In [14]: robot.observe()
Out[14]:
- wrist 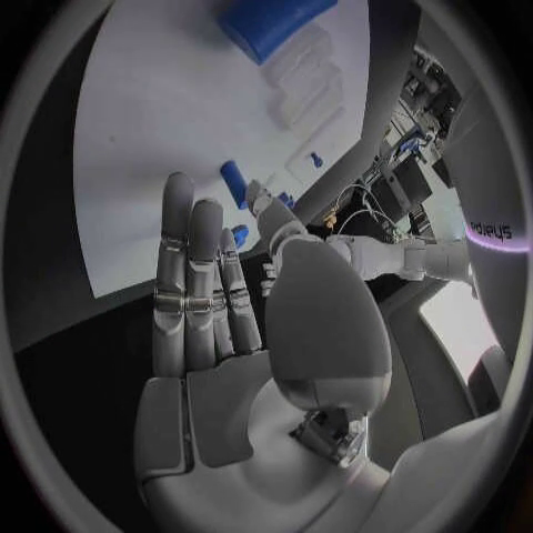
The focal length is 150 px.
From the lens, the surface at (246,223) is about 28.8 cm away.
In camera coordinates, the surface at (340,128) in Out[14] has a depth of 18.6 cm.
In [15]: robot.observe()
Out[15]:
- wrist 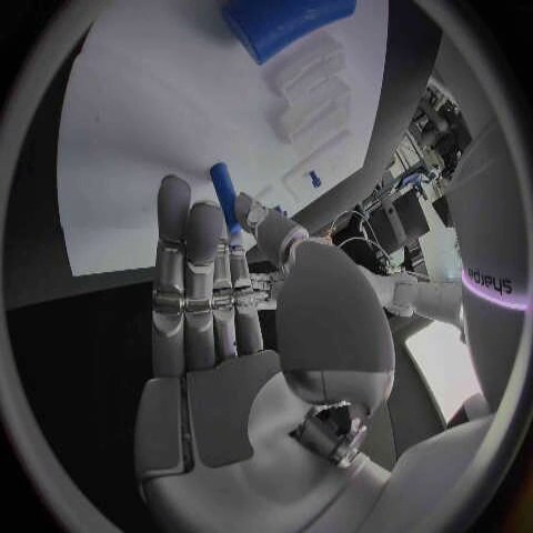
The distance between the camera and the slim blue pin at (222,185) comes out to 12.2 cm.
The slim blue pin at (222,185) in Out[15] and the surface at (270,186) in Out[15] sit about 10.1 cm from each other.
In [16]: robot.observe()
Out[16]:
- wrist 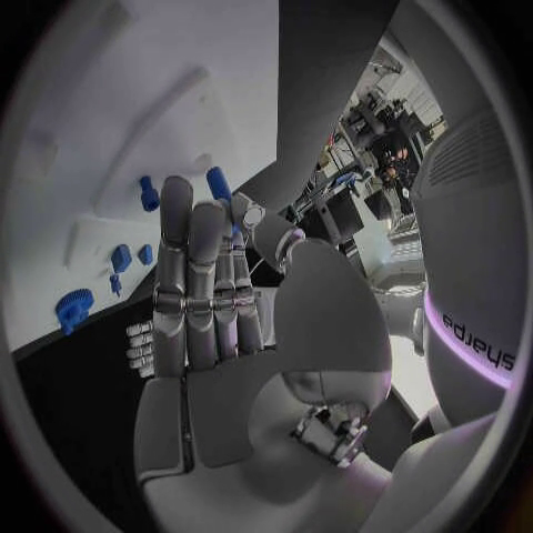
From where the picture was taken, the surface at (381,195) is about 196.7 cm away.
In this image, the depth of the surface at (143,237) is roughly 13.8 cm.
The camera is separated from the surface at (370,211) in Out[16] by 259.8 cm.
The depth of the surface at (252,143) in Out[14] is 13.8 cm.
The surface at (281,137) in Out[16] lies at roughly 16.3 cm from the camera.
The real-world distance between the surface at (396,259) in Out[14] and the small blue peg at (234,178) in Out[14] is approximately 54.7 cm.
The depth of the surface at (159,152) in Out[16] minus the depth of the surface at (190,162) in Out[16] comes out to -2.9 cm.
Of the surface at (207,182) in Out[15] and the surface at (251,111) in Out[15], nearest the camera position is the surface at (251,111) in Out[15].
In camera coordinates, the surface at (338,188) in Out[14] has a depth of 50.4 cm.
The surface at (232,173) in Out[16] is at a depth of 16.5 cm.
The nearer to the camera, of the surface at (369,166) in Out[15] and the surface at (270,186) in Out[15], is the surface at (270,186) in Out[15].
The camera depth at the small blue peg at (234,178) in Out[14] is 13.4 cm.
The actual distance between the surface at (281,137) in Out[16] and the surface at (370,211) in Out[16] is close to 339.7 cm.
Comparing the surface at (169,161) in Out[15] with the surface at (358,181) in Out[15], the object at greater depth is the surface at (358,181) in Out[15].
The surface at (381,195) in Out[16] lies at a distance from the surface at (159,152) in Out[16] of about 294.9 cm.
